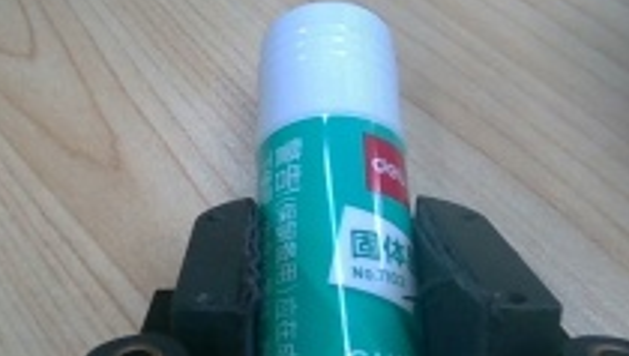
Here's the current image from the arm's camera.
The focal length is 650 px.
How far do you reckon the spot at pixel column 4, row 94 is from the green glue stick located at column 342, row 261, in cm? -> 9.6 cm
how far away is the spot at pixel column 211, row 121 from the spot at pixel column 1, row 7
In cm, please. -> 6.5 cm
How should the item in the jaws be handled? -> Hold it gently but firmly around its body, without pulling on the cap.
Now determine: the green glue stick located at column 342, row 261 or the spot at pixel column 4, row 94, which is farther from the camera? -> The spot at pixel column 4, row 94
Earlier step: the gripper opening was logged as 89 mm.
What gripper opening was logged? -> The logged gripper opening was 89 mm.
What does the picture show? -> A green glue stick with a white cap sits between two black gripper jaws, above a light wood-grain surface.
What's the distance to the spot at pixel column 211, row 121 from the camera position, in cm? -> 13.4 cm
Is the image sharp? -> No, it's somewhat soft and blurry.
